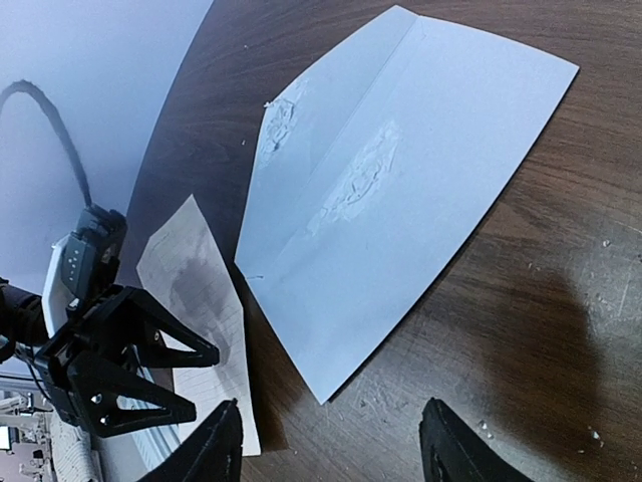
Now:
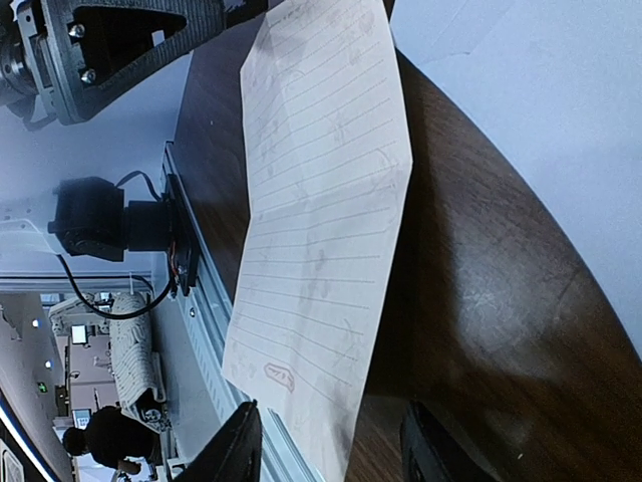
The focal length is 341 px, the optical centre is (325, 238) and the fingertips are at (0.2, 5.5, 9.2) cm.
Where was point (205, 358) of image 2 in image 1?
[149, 454]
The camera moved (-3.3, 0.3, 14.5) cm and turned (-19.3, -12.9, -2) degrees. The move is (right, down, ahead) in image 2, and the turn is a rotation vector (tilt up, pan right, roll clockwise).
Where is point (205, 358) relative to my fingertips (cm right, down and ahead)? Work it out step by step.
Match in image 1: (149, 454)
Lens distortion: too large to triangulate
Depth by eye ≈ 30.7 cm
Right of the camera ≈ -11.9 cm
Down from the camera ≈ 11.8 cm
From the fingertips = (right, down, depth) − fingertips = (-11.9, 11.8, 30.7) − (0.2, 5.5, 9.2) = (-12.1, 6.3, 21.5) cm
Between the fingers? no
